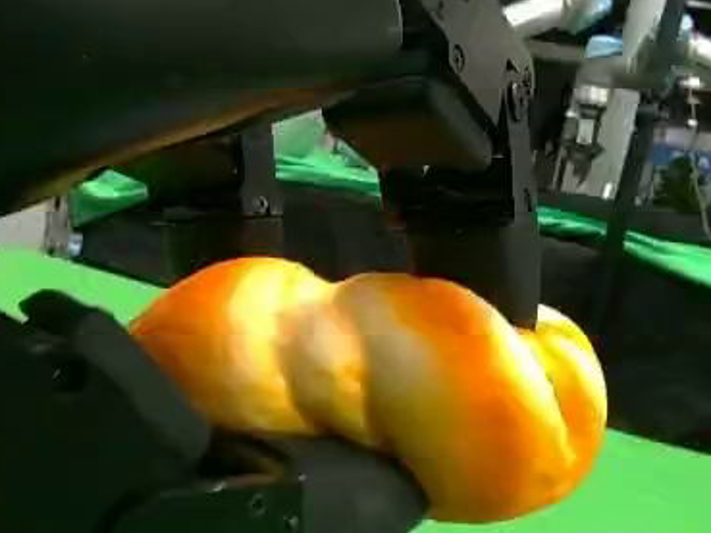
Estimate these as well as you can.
distance from camera to the point at x=602, y=85 in centimeters? A rough figure will do.
154 cm

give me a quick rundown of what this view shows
A black robotic gripper is holding a golden-brown, twisted bread-like item above a bright green surface. Behind it there's dark material with green edging, and a cluttered area with metal frames and pipes.

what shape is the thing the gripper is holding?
long and lumpy, with rounded bulges

Compute the depth of the bread located at x=388, y=380 in camera coordinates. [centimeters] A rough figure will do.
12 cm

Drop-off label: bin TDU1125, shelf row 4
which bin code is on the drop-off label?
TDU1125

Let me know the depth of the point at x=569, y=283. [centimeters] A rough figure will do.
95 cm

The point at x=652, y=478 — depth in centimeters? A rough figure will do.
44 cm

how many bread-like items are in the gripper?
one

